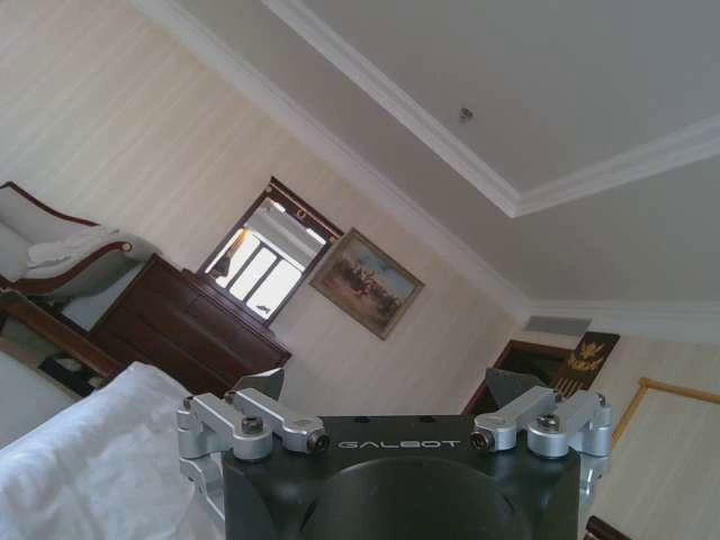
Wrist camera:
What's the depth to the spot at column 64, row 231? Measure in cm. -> about 312.0 centimeters
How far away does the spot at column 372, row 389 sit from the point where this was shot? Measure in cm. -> about 366.1 centimeters
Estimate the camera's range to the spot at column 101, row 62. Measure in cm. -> about 331.8 centimeters
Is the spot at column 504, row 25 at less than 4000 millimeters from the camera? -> yep
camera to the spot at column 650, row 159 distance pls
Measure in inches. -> about 74.9 inches
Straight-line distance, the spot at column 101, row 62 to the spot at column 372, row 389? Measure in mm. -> about 3293 millimeters
